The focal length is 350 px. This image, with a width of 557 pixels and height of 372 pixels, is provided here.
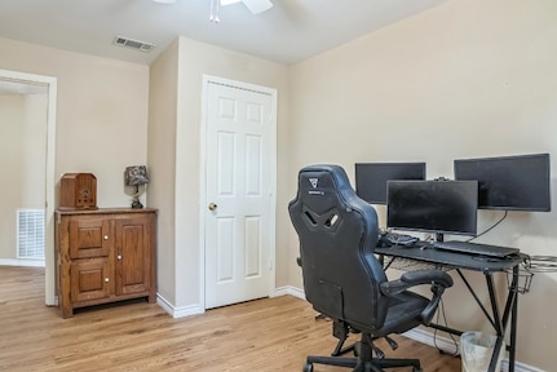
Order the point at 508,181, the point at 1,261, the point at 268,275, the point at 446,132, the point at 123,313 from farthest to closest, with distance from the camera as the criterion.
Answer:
the point at 1,261
the point at 268,275
the point at 123,313
the point at 446,132
the point at 508,181

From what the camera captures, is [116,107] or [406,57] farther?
[116,107]

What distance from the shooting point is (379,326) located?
1.69 metres

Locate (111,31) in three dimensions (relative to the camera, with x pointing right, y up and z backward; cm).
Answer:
(-143, 131, -299)

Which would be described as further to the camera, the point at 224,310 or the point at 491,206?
the point at 224,310

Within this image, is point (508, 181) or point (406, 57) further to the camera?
point (406, 57)

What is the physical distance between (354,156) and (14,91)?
4816 millimetres

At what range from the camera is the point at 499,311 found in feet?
7.60

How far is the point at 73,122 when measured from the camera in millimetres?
3426

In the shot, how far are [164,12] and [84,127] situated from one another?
5.05ft

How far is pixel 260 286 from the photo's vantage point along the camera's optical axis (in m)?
3.64

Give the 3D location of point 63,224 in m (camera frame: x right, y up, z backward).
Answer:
(-1.90, -0.34, -3.00)

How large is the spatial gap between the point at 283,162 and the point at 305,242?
1.99 metres

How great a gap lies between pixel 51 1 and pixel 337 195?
248 cm

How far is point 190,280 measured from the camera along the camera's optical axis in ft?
10.4

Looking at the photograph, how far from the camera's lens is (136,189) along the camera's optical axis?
375cm

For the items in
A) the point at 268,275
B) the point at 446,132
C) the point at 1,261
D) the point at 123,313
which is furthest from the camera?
the point at 1,261

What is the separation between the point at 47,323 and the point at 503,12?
13.4ft

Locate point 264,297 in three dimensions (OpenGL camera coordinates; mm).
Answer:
(-159, -1191, -3669)

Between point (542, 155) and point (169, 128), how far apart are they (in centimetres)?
279

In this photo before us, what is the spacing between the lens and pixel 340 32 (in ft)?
10.2

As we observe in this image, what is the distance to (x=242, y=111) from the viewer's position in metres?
3.54

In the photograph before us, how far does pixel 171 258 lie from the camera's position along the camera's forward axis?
317 centimetres
